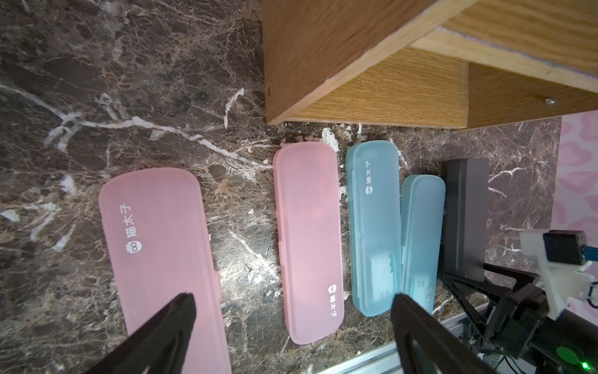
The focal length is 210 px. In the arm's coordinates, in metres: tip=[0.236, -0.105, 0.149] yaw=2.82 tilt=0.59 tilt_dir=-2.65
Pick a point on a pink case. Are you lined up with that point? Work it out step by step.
Pink case: at (160, 255)
Spot straight below the gripper: (238, 230)
Offset right in the image ≈ -0.068 m
Offset up in the image ≈ -0.008 m
Image right, in the arm's axes = (cos(yaw), sin(yaw)) = (cos(2.82), sin(2.82)) = (-0.949, 0.316)
Image up, in the arm's axes = (-sin(yaw), cos(yaw)) = (-0.316, -0.949)
Move = offset right × image right + offset up × image up = -0.068 × (-0.949, 0.316) + (-0.008) × (-0.316, -0.949) = (0.067, -0.014) m
Target = tip + move = (0.236, -0.105) + (0.067, -0.014) = (0.303, -0.119) m
Distance to move = √(0.067² + (-0.014)²) = 0.068 m
Lined up (within 0.02 m)? 0.068 ≥ 0.02, so no
